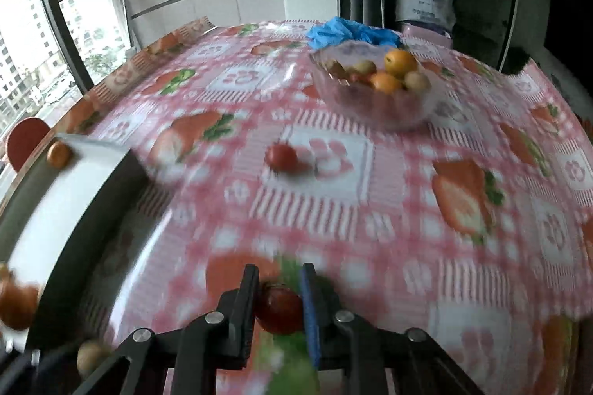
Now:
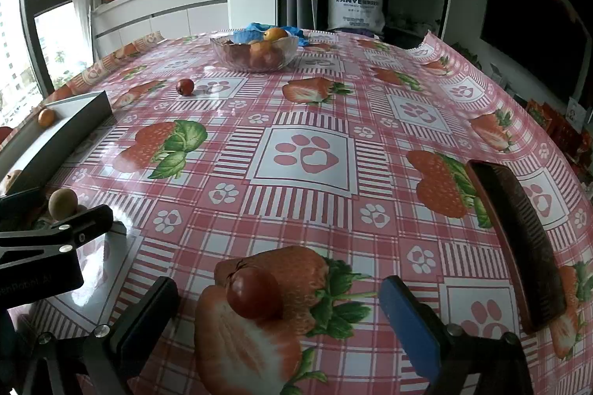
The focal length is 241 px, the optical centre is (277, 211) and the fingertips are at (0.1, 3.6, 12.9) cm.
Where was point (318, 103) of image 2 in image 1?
[484, 240]
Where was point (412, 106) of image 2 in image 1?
[550, 218]
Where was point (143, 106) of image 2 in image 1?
[203, 182]
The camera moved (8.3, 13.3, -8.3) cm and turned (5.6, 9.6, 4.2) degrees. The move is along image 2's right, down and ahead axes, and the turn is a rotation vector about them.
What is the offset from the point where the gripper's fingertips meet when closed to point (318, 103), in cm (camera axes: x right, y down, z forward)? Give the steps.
Same point in image 1: (484, 240)
Lens distortion: too large to triangulate
Estimated depth ~ 22.9 cm
Right of the camera ~ 4.2 cm
Down from the camera ~ -11.2 cm
Offset = (right, down, depth) - fingertips = (4.2, -11.2, 22.9) - (0.1, 3.6, 12.9) = (4.1, -14.8, 10.0) cm
Would the fingertips close on that exact spot? no
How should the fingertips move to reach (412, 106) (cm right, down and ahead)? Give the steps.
Same point in image 1: (550, 218)
Lens distortion: too large to triangulate
Estimated depth ~ 24.4 cm
Right of the camera ~ 16.7 cm
Down from the camera ~ -13.1 cm
Offset = (right, down, depth) - fingertips = (16.7, -13.1, 24.4) - (0.1, 3.6, 12.9) = (16.6, -16.7, 11.5) cm
Would the fingertips close on that exact spot? no
